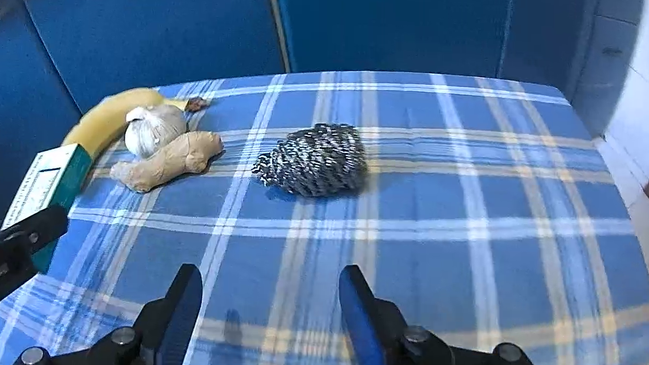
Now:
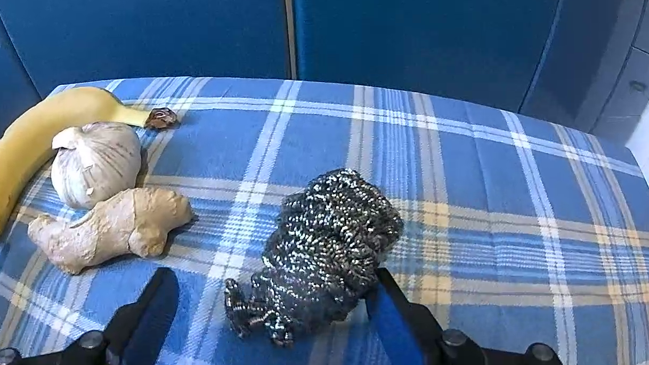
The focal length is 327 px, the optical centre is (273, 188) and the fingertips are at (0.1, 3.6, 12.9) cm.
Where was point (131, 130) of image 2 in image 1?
[179, 108]
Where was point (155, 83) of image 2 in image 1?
[186, 86]
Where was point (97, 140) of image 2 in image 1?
[159, 112]
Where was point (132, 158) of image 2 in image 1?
[182, 122]
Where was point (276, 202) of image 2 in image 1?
[272, 137]
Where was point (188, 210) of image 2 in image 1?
[220, 143]
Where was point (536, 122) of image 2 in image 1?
[461, 77]
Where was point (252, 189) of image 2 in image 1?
[257, 132]
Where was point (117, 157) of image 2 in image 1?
[173, 120]
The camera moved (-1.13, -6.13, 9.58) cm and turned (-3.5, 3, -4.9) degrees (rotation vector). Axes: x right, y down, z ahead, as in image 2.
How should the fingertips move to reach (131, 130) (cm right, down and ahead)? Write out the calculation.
Match in image 1: (179, 108)
Lens distortion: small
Corrected for the turn = (179, 108) rotated by (3.5, -3, 4.9) degrees = (167, 76)
Shift in y = 76 - 130 = -54 px
Pixels from centre = 76 - 188 = -112 px
Depth = (focal length * move down - pixels from centre * move ahead) / shift = (327 * (-6.13) - (-112) * 9.58) / (-54) = (-2004.51 - (-1072.96)) / (-54) = -931.55 / (-54) = 17.3 cm
Right of the camera ~ -8.1 cm
Down from the camera ~ -3.3 cm
From the fingertips = (right, down, depth) - fingertips = (-8.1, -3.3, 17.3) - (0.1, 3.6, 12.9) = (-8.2, -6.9, 4.4) cm
Between the fingers? no
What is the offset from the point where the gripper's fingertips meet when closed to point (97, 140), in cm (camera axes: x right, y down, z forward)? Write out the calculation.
Match in image 1: (159, 112)
Lens distortion: noticeable, but triangulation still works here
Corrected for the turn = (159, 112) rotated by (3.5, -3, 4.9) degrees = (145, 78)
Shift in y = 78 - 140 = -62 px
Pixels from centre = 78 - 188 = -110 px
Depth = (focal length * move down - pixels from centre * move ahead) / shift = (327 * (-6.13) - (-110) * 9.58) / (-62) = (-2004.51 - (-1053.8)) / (-62) = -950.71 / (-62) = 15.3 cm
Right of the camera ~ -9.3 cm
Down from the camera ~ -2.5 cm
From the fingertips = (right, down, depth) - fingertips = (-9.3, -2.5, 15.3) - (0.1, 3.6, 12.9) = (-9.4, -6.1, 2.4) cm
Between the fingers? no
